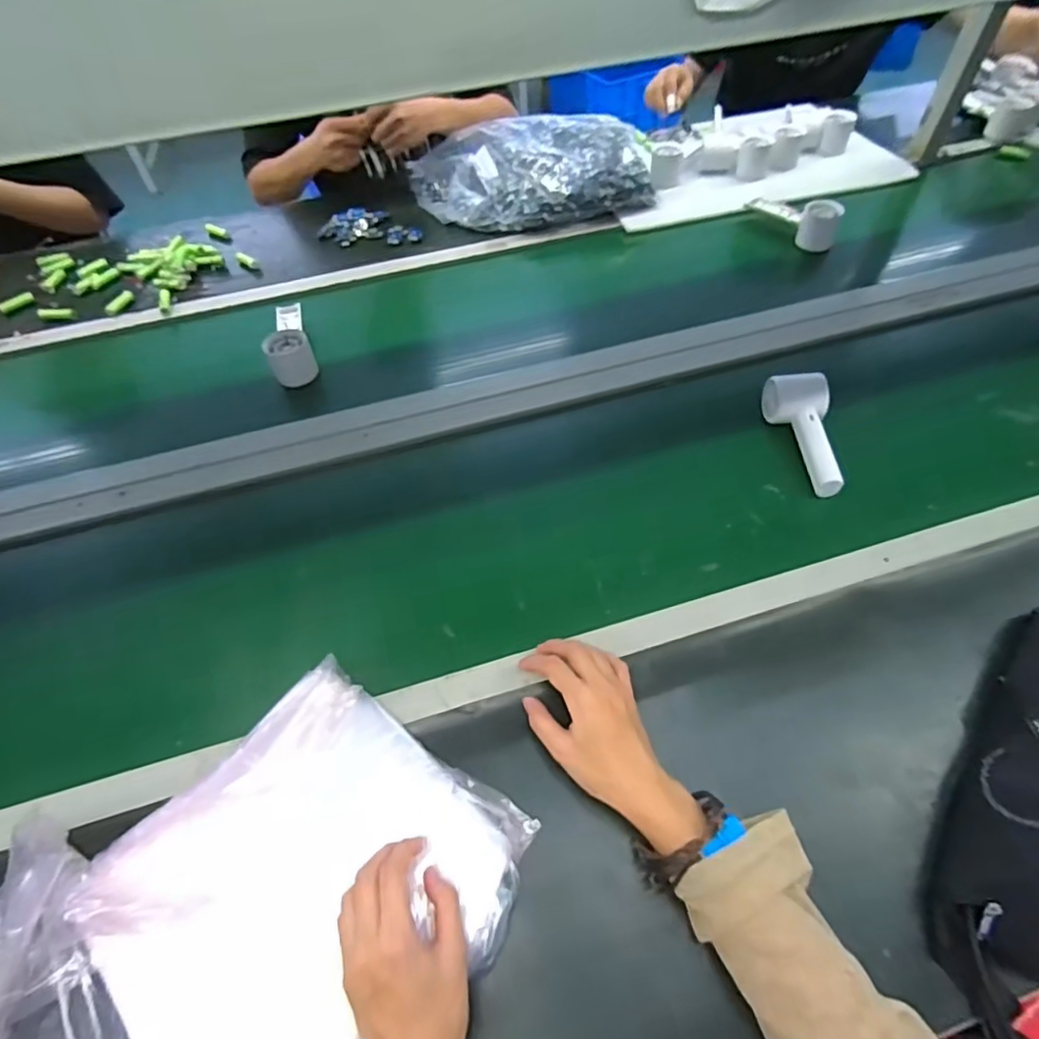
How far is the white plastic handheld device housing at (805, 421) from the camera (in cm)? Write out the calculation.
Endpoints: (800, 373), (820, 498)
Real size ≈ 14.5 cm
Size in pixels = √((820 − 800)² + (498 − 373)²) = 127 px
Focal length ≈ 580 px
Distance from the camera = focal length × real size ÷ size in pixels = 580 × 14.5 ÷ 127 = 66.2 cm
